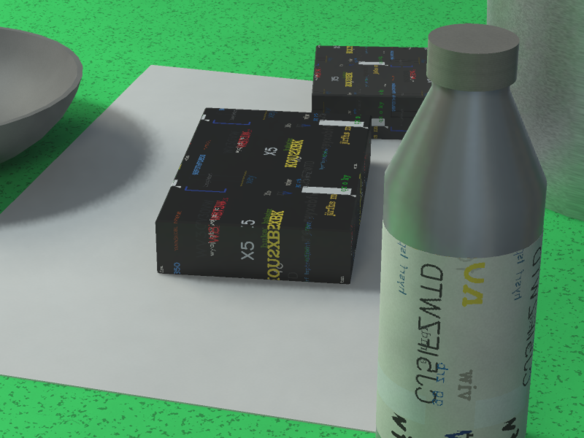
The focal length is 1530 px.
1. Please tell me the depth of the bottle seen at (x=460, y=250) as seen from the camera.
50.6 cm
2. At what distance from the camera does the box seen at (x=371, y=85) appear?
85.1 cm
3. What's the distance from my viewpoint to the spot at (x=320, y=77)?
86.2 cm
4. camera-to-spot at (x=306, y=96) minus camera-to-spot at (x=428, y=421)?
36.7 cm
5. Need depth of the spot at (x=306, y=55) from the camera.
97.3 cm
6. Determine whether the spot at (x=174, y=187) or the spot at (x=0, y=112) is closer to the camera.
The spot at (x=174, y=187)
